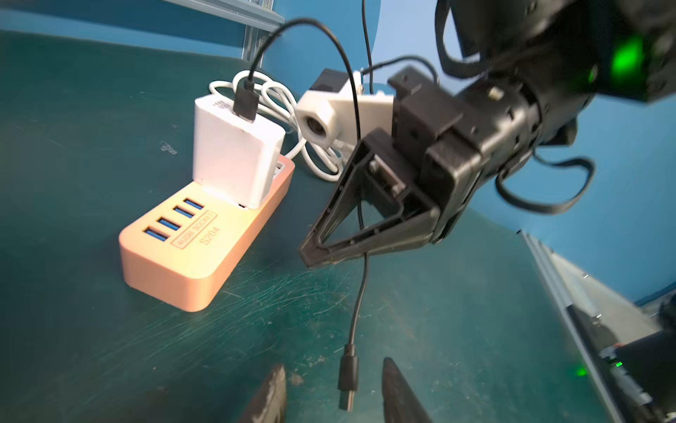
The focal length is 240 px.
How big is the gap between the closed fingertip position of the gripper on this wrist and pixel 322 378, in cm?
5.4

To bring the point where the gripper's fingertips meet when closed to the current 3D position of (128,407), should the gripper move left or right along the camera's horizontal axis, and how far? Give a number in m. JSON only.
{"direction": "left", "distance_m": 0.086}

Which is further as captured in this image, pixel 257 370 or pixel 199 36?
pixel 199 36

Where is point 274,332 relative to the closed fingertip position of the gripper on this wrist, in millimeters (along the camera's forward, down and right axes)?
(49, 9, -36)

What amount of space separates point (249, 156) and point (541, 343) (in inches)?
13.54

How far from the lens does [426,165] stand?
0.111 meters

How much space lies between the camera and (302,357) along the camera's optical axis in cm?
14.2

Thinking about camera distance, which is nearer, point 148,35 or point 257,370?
point 257,370

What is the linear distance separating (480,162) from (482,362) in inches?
7.01

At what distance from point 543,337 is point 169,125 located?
0.456 meters

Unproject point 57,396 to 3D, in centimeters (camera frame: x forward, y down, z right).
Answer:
(9.2, 6.1, -10.8)

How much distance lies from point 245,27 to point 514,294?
62.3 cm

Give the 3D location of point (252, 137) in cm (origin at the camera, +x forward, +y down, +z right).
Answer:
(13.5, -4.8, -4.7)

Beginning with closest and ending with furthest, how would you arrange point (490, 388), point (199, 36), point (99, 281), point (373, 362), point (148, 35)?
point (99, 281)
point (373, 362)
point (490, 388)
point (148, 35)
point (199, 36)

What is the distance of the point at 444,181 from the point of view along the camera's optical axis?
108mm

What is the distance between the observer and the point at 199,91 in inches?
12.03

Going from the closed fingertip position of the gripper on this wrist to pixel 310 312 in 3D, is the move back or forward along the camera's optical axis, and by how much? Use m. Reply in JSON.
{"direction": "forward", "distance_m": 0.068}

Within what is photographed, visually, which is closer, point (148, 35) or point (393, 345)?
point (393, 345)

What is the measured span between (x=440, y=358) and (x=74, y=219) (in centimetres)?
26.2

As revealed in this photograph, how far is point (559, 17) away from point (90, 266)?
260 millimetres

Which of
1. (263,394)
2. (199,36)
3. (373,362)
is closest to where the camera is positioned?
(263,394)

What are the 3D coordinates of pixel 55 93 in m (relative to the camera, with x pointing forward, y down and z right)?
(0.197, -0.106, -0.232)

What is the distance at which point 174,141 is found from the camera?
220 millimetres

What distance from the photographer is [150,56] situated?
312 millimetres

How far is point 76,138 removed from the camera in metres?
0.176

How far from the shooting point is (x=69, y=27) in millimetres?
273

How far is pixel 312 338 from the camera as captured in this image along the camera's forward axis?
152 mm
